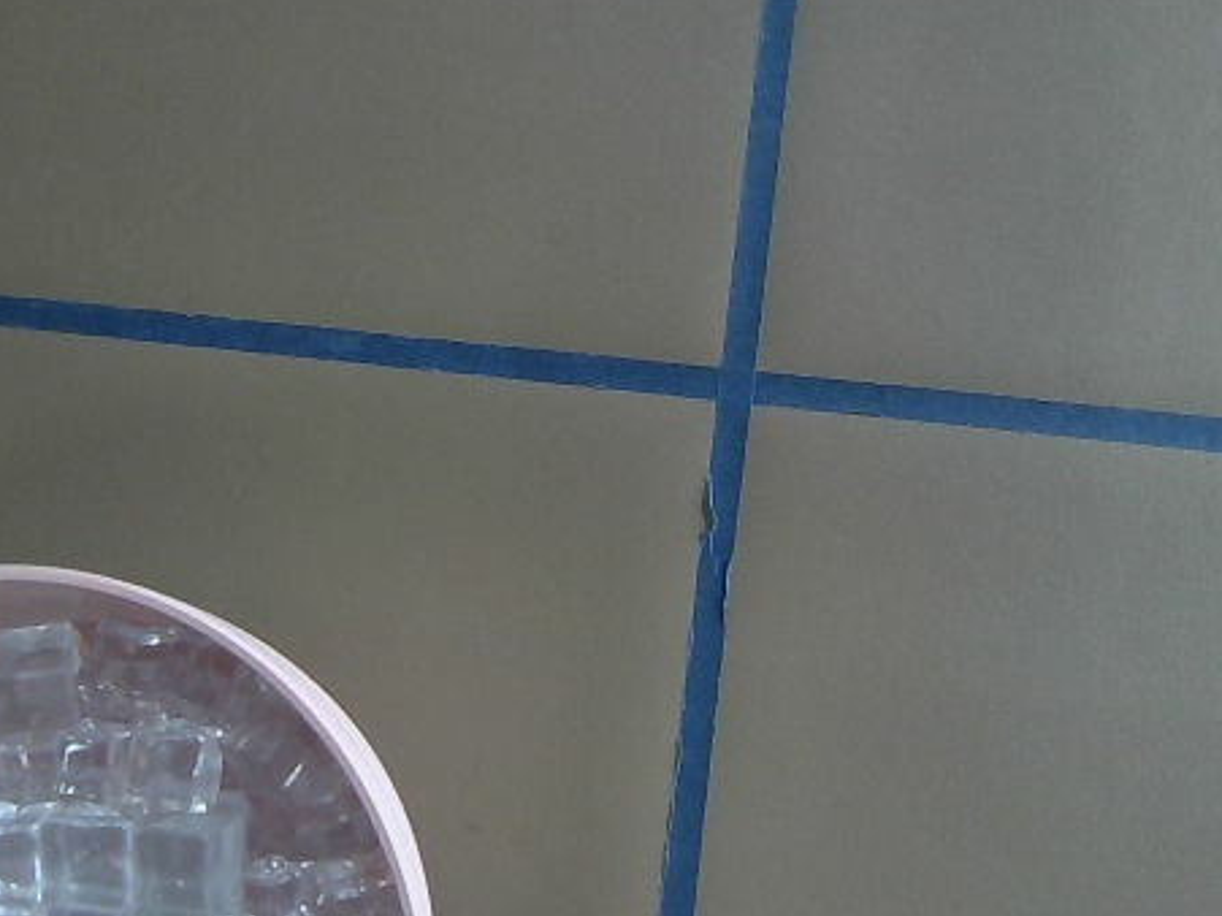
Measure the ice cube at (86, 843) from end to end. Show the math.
Physical size ≈ 2.5 cm
Edge pixels: (86, 806), (86, 903)
Size in the image = 903 − 806 = 97 px
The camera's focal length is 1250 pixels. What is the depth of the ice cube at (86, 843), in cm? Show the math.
Distance from the camera = focal length × physical size ÷ size in the image = 1250 × 2.5 ÷ 97 = 32.2 cm
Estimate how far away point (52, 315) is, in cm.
39.9
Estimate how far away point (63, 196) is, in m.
0.401
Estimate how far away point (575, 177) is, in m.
0.388
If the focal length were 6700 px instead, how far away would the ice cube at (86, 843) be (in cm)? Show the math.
Distance from the camera = focal length × physical size ÷ size in the image = 6700 × 2.5 ÷ 97 = 172.7 cm
